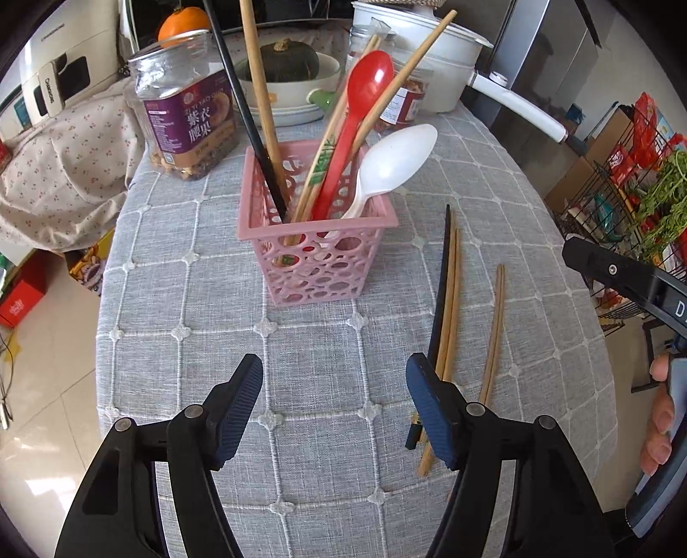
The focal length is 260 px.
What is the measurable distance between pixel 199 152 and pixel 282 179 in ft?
0.497

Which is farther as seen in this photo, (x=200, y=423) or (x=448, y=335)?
(x=448, y=335)

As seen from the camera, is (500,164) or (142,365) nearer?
(142,365)

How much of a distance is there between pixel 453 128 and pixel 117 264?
52.3 cm

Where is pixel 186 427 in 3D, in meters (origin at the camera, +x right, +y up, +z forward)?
(-0.045, -0.042, 0.063)

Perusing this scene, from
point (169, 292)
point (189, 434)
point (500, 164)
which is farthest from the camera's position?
point (500, 164)

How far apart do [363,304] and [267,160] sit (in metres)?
0.132

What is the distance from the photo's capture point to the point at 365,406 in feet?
0.589

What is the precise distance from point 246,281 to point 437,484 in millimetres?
230

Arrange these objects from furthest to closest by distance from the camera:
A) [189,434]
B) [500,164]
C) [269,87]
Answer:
[500,164] > [269,87] > [189,434]

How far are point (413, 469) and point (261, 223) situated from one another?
204mm

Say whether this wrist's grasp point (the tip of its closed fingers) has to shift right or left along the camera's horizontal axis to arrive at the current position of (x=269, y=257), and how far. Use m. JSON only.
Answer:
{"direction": "left", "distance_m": 0.036}

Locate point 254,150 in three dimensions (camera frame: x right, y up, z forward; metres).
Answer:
(-0.050, 0.085, 0.140)

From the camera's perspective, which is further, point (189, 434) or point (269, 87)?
point (269, 87)

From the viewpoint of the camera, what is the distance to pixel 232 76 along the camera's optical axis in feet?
0.350

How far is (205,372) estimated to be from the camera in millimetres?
177

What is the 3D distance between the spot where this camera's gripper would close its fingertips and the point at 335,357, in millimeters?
66

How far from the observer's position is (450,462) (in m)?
0.060

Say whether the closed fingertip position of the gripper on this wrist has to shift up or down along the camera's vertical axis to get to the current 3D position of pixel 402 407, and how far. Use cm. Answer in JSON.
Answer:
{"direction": "down", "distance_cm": 5.5}

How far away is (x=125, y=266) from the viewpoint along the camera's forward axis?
20.2cm

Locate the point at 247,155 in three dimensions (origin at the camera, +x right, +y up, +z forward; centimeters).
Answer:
(-5.4, 8.3, 14.1)

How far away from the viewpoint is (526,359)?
20.4 centimetres

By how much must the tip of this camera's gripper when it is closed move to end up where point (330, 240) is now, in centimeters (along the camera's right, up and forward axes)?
(-0.2, 6.0, 0.4)

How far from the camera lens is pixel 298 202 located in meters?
0.155

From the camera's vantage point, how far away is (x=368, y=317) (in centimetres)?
20.9

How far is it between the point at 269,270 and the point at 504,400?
224 millimetres

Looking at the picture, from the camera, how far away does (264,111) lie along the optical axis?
119mm
